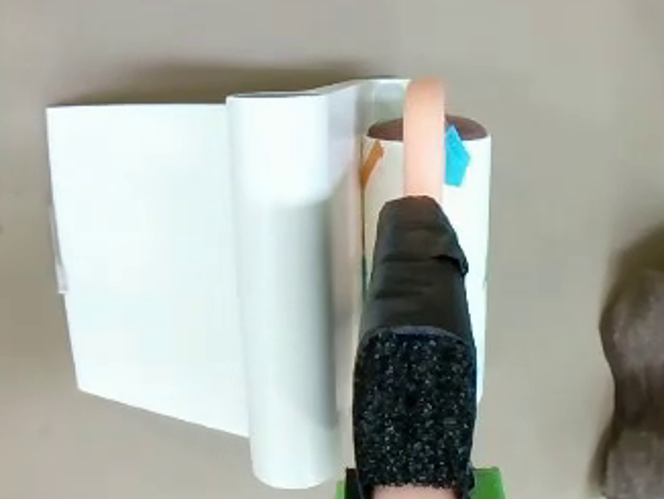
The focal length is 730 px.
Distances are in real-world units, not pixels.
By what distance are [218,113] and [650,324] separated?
0.809ft

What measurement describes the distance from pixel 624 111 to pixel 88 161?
25.2cm

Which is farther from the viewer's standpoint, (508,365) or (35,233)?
(508,365)

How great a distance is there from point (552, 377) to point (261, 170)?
0.786ft

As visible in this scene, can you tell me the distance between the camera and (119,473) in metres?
0.278

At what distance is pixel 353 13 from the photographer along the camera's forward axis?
276mm

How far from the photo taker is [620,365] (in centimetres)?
36.5

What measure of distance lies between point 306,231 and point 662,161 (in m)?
0.255

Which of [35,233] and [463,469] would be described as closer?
[463,469]

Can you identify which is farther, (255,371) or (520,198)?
(520,198)

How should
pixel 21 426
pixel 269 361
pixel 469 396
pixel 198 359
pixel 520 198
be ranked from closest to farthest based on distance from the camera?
pixel 469 396
pixel 269 361
pixel 198 359
pixel 21 426
pixel 520 198

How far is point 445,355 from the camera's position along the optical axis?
0.109 meters

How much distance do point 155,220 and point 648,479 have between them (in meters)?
0.293

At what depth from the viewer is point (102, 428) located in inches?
10.69

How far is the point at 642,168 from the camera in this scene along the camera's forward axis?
35.6 centimetres

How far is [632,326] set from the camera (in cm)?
34.8

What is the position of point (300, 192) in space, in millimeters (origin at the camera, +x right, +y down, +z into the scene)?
(-8, -14, 182)

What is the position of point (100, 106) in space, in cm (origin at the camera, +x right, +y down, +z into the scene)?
(-7.3, -4.6, 22.2)

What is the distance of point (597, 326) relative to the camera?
14.47 inches

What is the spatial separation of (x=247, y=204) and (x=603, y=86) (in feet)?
0.729

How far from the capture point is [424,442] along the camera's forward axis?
0.366 ft

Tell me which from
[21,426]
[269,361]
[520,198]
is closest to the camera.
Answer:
[269,361]

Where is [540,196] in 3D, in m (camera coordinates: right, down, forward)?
(0.096, -0.026, 0.332)
